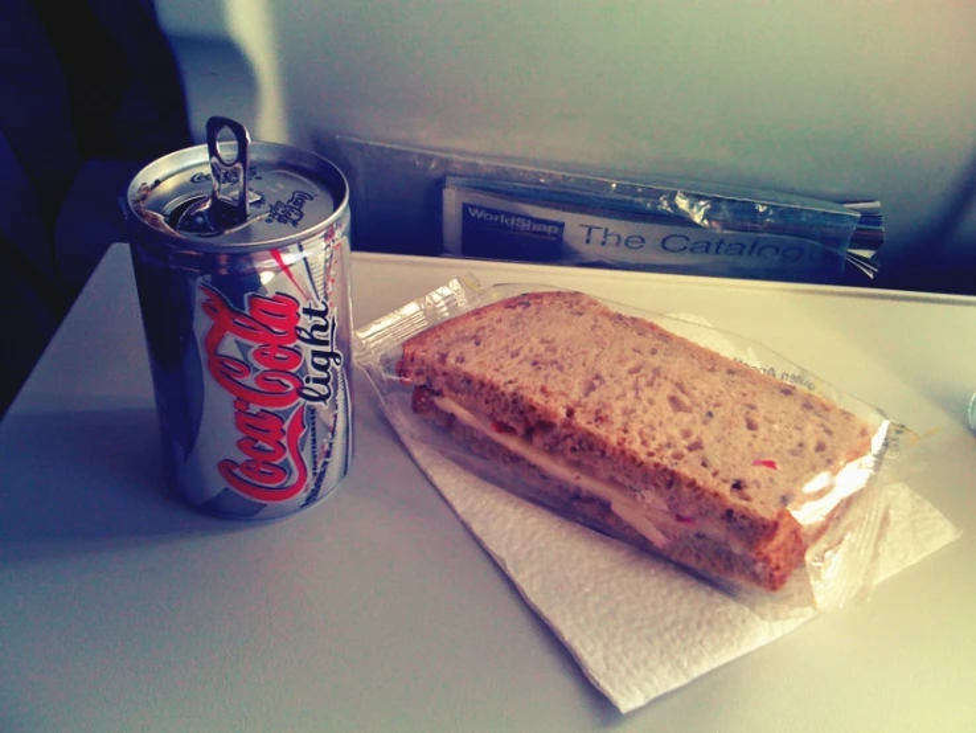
Q1. How long is the can pull ring at its longest point? Reply in plain English.
A1. In the real world, the longest dimension of the can pull ring is about 2.5 centimeters.

Q2. What's the real length of the soda can at pixel (245, 320), longest dimension? Reply in plain English.
A2. End to end, the soda can at pixel (245, 320) spans about 9.3 centimeters.

Q3. So which is further, the soda can at pixel (245, 320) or the clear plastic wrapper at pixel (811, 503)? Reply in plain English.
A3. Ranking the soda can at pixel (245, 320) and the clear plastic wrapper at pixel (811, 503) by depth, the farther comes out as the clear plastic wrapper.

Q4. What distance separates the can lid at pixel (237, 191) from the soda can at pixel (245, 320)? Reply in plain English.
A4. The distance separating the can lid at pixel (237, 191) and the soda can at pixel (245, 320) is roughly 3.1 centimeters.

Q5. Which is farther away in this picture, the can lid or the brown bread slice at pixel (632, 430)? Reply in plain English.
A5. Comparing the can lid with the brown bread slice at pixel (632, 430), the object at greater depth is the brown bread slice.

Q6. How wide do my fingers need to spread to hold the soda can at pixel (245, 320)? Reply in plain English.
A6. The true width of the soda can at pixel (245, 320) is 4.8 centimeters.

Q7. how long is the can lid
Reply in plain English.
A7. At its longest, the can lid measures roughly 5.1 centimeters.

Q8. Hey, how wide's the brown bread slice at pixel (632, 430)? Reply in plain English.
A8. A gripper closing on the brown bread slice at pixel (632, 430) needs an opening of about 5.7 centimeters.

